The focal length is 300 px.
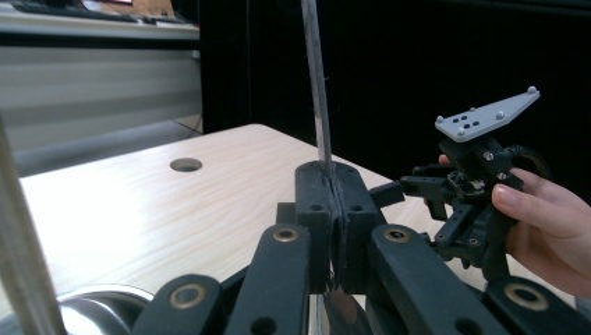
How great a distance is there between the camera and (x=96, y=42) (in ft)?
3.345

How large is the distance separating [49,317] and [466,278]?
1.259 ft

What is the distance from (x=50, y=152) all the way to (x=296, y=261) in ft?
5.653

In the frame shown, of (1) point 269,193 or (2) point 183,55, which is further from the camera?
(2) point 183,55

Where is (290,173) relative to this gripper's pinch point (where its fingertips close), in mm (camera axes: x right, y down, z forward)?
(-18, 3, 397)

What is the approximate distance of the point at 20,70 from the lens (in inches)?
42.40

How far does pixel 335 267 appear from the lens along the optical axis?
81 millimetres

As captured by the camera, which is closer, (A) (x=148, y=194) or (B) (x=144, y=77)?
(A) (x=148, y=194)

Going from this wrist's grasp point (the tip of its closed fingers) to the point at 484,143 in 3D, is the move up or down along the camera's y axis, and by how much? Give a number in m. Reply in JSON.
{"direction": "up", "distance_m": 0.027}

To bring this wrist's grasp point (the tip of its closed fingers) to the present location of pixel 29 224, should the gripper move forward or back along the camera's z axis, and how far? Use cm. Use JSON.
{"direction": "forward", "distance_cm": 3.5}

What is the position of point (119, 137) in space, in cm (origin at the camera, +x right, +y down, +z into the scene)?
(-94.2, -16.2, 160.5)

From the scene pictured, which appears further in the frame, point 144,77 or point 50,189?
point 144,77

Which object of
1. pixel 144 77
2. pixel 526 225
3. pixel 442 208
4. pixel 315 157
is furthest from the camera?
pixel 144 77

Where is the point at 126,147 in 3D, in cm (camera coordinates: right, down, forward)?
(-86.8, -10.5, 154.1)

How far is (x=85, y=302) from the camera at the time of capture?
24.8 cm

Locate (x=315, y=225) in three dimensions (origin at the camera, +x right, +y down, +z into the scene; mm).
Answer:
(5, 15, 78)

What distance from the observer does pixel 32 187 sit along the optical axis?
37.8 centimetres

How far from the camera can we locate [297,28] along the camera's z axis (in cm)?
125.0

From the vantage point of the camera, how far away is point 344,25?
108.5 centimetres

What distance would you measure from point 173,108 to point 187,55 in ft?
0.920

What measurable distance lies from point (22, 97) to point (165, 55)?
1.904ft

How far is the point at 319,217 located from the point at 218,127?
1439 mm

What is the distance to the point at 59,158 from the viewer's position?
1348mm

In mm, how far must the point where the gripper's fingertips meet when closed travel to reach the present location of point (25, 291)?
167

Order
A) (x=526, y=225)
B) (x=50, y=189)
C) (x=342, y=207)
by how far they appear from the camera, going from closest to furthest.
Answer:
(x=342, y=207) < (x=526, y=225) < (x=50, y=189)

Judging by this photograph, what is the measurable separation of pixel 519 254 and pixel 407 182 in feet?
0.363

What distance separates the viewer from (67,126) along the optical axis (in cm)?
125.3
